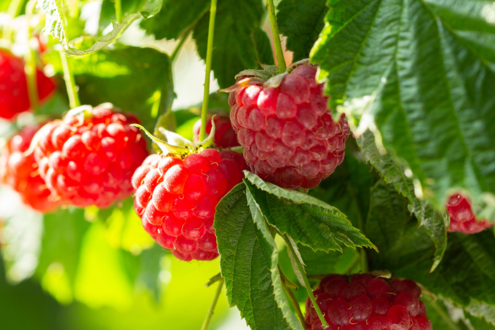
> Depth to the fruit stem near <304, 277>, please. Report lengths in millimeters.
160
